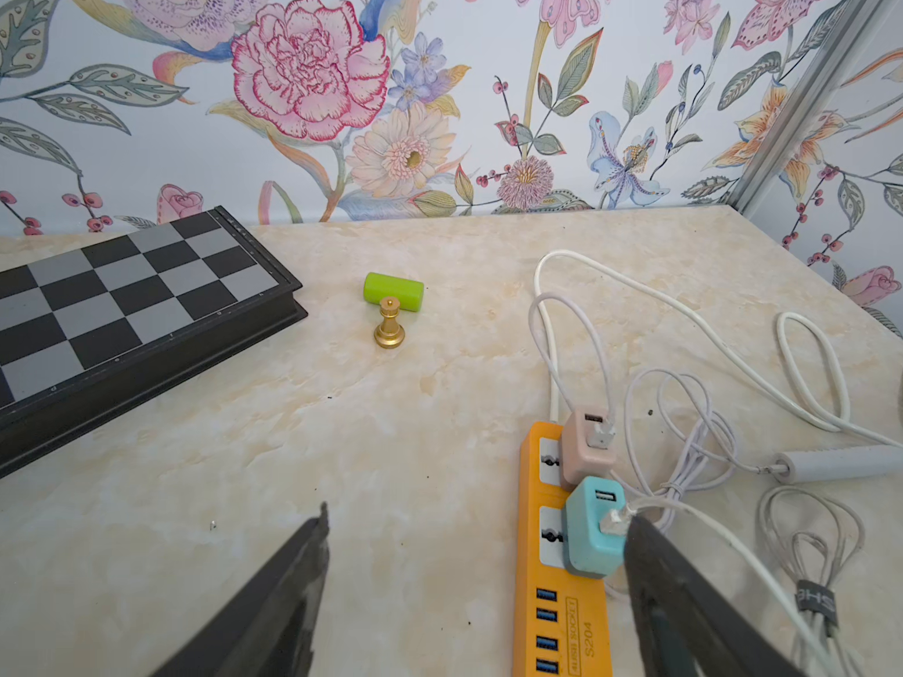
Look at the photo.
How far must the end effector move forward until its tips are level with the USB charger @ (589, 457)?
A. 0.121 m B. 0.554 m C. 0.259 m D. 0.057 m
A. 0.121 m

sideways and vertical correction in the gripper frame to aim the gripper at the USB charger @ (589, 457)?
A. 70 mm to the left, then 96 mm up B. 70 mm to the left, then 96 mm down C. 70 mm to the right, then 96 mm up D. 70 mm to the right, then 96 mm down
D. 70 mm to the right, then 96 mm down

